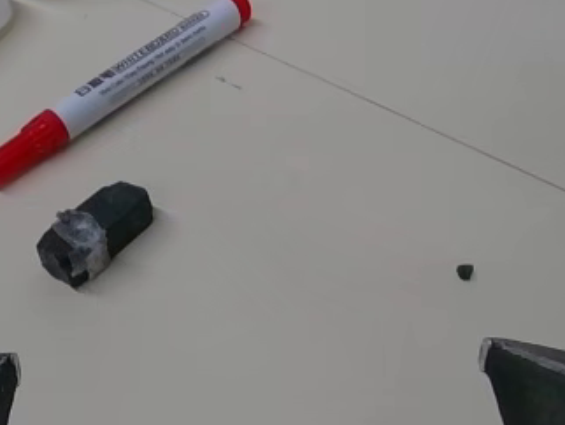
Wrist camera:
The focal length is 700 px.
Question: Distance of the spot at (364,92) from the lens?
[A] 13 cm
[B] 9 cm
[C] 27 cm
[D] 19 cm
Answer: C

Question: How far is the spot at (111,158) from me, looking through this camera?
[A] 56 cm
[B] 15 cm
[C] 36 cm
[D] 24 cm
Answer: D

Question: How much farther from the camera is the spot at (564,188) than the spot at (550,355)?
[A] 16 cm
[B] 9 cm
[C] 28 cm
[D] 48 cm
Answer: A

